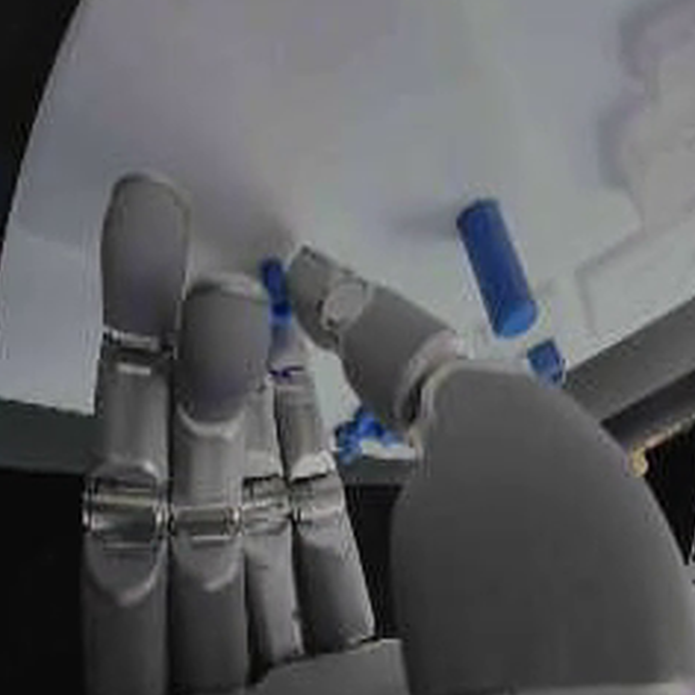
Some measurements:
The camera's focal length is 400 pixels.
Q1. Is the short pin near 502,269 more remote from the camera than the point at 634,228? Reply YES or NO.
A1. NO

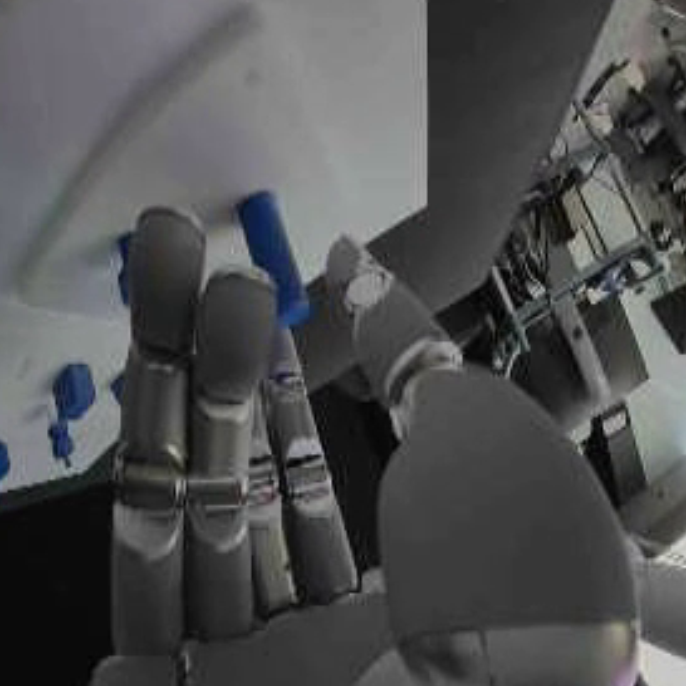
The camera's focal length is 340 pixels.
Q2. Is the blue peg near 270,252 more remote from the camera than the point at 116,189? Reply YES or NO.
A2. YES

